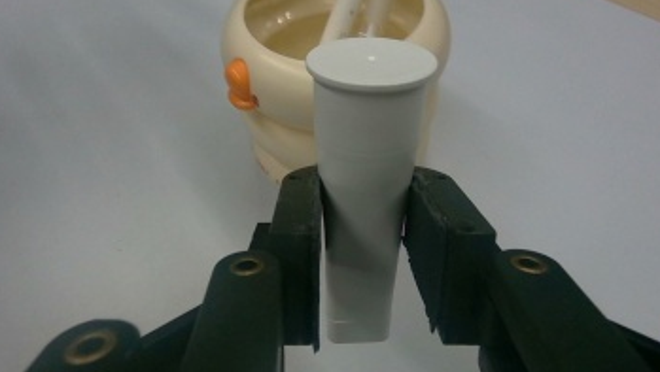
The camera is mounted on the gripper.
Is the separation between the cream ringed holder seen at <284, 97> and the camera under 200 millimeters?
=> yes
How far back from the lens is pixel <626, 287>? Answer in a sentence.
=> Measured from the camera, pixel <626, 287> is 194 millimeters away.
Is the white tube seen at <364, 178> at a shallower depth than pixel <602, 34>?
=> yes
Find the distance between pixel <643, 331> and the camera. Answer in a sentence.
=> In camera coordinates, pixel <643, 331> has a depth of 183 millimeters.
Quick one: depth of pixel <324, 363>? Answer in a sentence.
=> Pixel <324, 363> sits 184 millimeters from the camera.
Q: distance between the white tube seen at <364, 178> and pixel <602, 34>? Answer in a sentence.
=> A string stretched from the white tube seen at <364, 178> to pixel <602, 34> would measure 300 millimeters.
